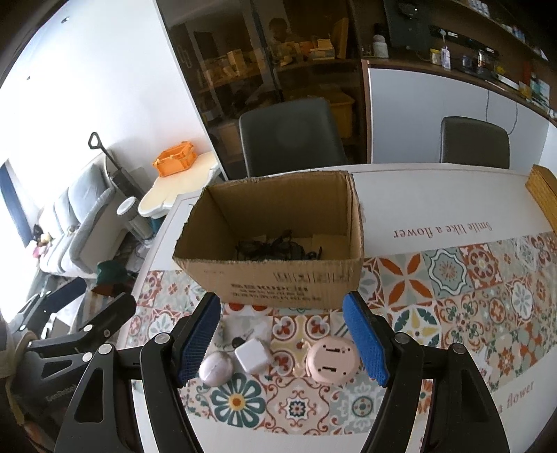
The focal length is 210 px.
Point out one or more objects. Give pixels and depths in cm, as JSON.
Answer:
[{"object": "white square charger", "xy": [252, 354], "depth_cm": 27.2}, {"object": "pale purple egg-shaped case", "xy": [216, 368], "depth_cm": 26.5}, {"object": "open cardboard box", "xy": [278, 278], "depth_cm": 24.0}]

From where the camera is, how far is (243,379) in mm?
272

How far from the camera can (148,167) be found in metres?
1.55

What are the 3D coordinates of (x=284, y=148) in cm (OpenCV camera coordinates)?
(1.0, -35.8, 79.4)

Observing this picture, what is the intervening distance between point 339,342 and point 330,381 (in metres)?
0.06

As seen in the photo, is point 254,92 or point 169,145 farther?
point 169,145

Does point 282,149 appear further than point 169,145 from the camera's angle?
No

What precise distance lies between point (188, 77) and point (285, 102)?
0.55 meters

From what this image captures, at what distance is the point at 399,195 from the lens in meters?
0.44

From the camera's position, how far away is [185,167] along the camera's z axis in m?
1.32

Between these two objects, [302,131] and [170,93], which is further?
[170,93]

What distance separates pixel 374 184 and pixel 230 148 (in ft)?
3.15

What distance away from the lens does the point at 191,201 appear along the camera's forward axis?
0.60 meters

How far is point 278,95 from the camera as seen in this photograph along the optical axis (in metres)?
0.88

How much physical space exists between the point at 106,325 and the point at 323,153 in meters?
0.85

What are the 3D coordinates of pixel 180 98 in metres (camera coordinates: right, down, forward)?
(-0.695, -0.972, 1.114)

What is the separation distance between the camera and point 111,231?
4.846ft

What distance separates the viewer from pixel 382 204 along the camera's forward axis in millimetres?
429
